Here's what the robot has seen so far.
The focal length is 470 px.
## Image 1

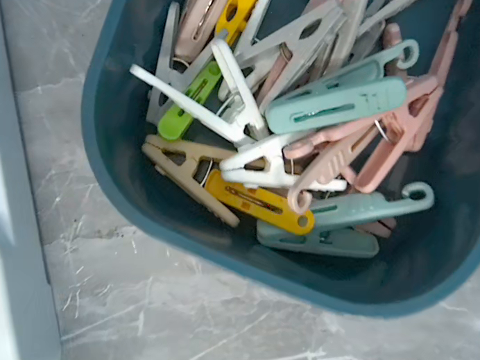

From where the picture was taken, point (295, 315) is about 24 centimetres away.
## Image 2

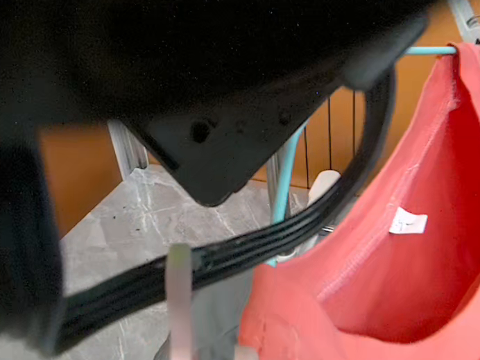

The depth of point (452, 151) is 24 centimetres.
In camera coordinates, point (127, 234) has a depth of 70 centimetres.
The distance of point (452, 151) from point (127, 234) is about 55 centimetres.
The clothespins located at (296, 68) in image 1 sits 21 centimetres from the camera.
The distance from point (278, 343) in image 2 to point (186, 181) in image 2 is 4 centimetres.
